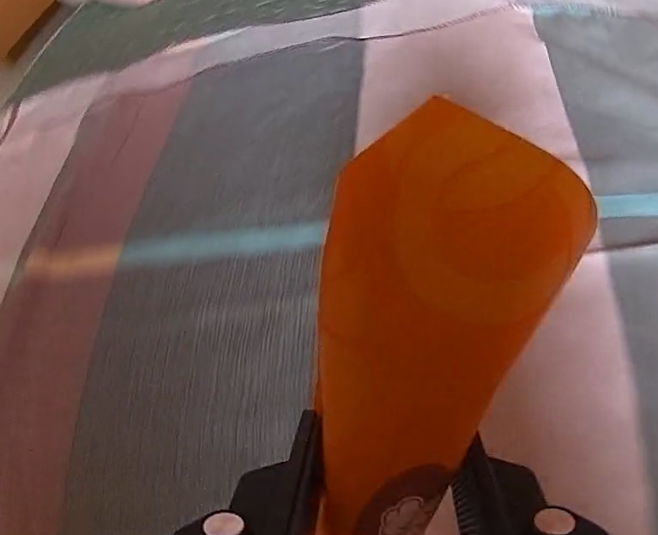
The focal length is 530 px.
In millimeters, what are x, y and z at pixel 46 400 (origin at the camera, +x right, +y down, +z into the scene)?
(-176, 78, 284)

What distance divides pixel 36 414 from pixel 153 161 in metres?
0.199

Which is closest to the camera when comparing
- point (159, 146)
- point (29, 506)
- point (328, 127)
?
point (29, 506)

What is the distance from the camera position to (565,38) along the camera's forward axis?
12.99 inches

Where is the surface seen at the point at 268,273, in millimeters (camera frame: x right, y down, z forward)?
(-33, 3, 286)

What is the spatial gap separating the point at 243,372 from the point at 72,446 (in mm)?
114

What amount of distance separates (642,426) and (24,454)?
33.1cm

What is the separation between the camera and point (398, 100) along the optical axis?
1.103 ft

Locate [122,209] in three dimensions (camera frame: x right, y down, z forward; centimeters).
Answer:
(-14.9, -4.2, 35.8)

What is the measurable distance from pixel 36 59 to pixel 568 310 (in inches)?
29.58

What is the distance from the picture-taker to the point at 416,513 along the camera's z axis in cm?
8.9

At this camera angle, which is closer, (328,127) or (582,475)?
(582,475)

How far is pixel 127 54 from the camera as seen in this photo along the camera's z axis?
1.694ft

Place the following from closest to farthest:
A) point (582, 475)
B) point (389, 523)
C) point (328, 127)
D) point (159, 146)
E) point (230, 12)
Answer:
point (389, 523)
point (582, 475)
point (328, 127)
point (159, 146)
point (230, 12)

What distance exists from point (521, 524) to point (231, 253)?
0.825 ft

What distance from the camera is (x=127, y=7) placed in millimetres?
620

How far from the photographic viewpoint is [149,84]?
45.2cm

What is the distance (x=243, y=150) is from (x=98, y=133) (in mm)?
173

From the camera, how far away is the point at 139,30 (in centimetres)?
54.8

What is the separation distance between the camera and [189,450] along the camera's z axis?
24.1cm

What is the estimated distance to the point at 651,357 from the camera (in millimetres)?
197

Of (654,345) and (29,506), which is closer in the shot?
(654,345)

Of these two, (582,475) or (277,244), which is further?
(277,244)
